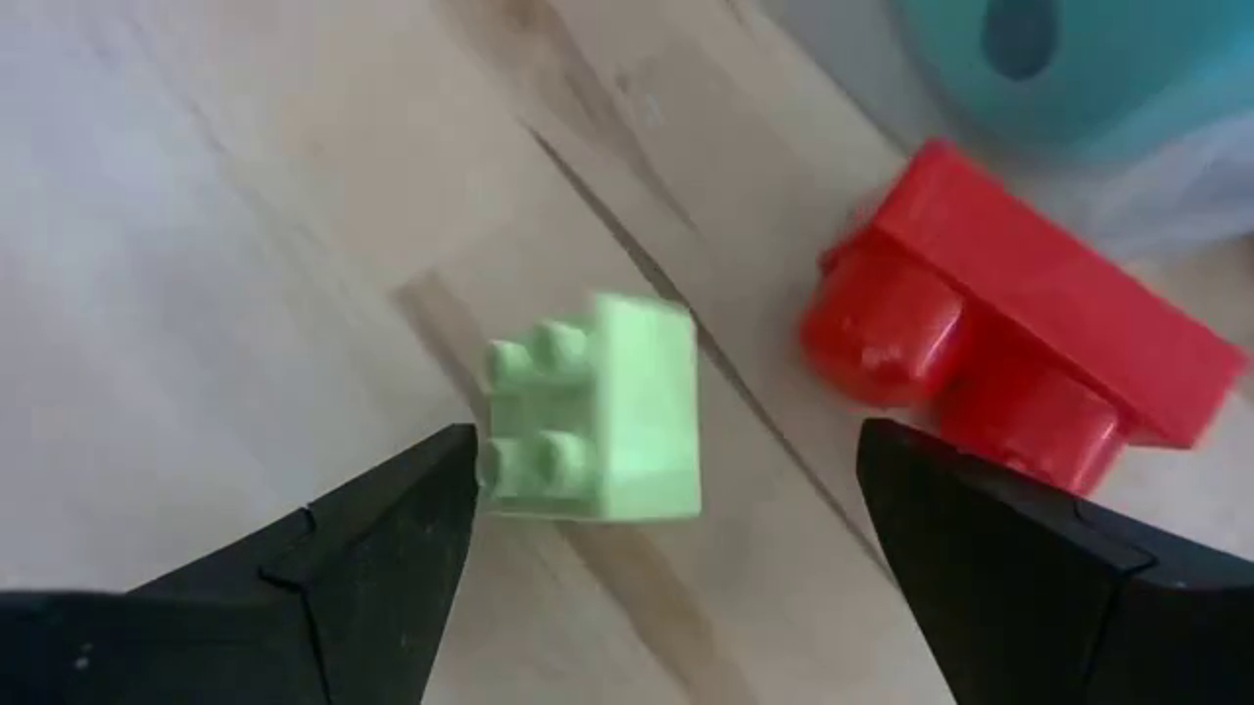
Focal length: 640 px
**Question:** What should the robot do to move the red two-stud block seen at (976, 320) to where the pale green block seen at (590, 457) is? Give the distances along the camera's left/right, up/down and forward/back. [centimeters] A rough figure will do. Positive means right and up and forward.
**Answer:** -6, -2, -1

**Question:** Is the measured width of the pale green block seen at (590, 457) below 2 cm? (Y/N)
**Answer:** N

